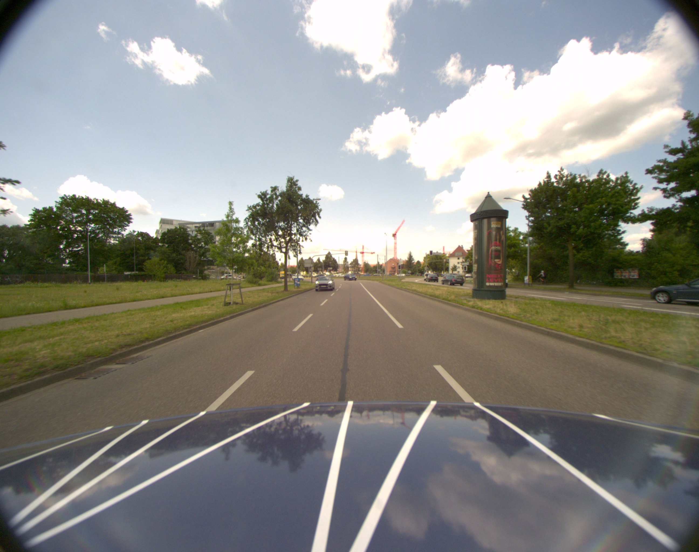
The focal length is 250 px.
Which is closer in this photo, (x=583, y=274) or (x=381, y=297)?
(x=381, y=297)

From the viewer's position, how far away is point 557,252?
25758 millimetres

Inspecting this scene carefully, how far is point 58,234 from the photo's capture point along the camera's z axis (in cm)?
5372

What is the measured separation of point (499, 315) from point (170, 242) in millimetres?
80541

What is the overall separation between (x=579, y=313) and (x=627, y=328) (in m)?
2.51

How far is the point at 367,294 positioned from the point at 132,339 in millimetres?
15201

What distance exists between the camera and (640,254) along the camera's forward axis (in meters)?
23.0

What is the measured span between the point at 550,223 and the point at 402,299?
1758cm

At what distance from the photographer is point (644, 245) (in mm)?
21046

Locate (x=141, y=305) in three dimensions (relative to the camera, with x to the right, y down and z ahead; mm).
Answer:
(-11568, 1473, 13590)

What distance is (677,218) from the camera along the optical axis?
46.4 feet

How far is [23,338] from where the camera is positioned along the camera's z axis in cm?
667

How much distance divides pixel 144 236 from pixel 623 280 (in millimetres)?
102940

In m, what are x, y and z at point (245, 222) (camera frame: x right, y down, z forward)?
(-8.87, -4.69, 20.55)

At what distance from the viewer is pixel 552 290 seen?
74.7ft

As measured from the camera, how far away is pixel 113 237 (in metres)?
58.5

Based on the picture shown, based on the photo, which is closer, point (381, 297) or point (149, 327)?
point (149, 327)

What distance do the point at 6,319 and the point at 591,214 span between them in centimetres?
3376

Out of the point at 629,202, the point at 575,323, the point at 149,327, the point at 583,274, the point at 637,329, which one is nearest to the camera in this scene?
the point at 637,329

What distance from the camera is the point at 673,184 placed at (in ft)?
45.5

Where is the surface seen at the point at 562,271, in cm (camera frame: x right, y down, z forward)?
(2544, -82, 2953)

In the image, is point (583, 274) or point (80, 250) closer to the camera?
point (583, 274)

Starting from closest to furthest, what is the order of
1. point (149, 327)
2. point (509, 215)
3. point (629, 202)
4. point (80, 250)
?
1. point (149, 327)
2. point (509, 215)
3. point (629, 202)
4. point (80, 250)
